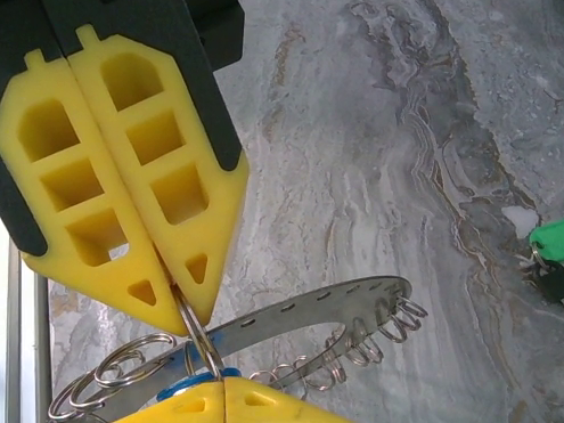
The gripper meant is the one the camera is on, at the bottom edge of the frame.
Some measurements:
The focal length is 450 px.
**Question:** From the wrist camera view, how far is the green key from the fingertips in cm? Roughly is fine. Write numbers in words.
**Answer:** Twenty-five centimetres

